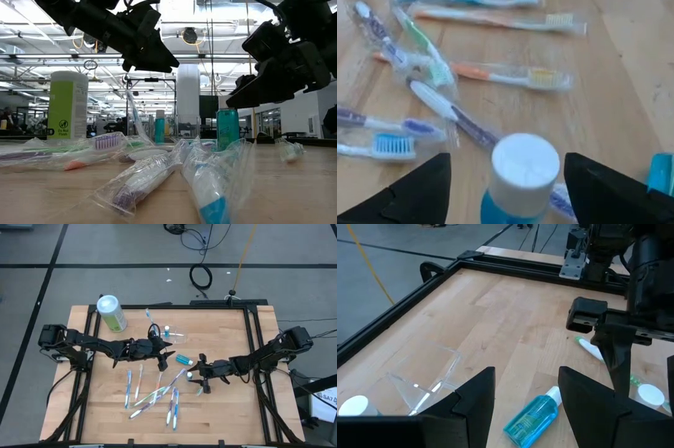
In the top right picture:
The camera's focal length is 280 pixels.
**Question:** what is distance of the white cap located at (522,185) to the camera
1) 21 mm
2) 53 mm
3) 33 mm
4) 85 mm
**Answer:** 4) 85 mm

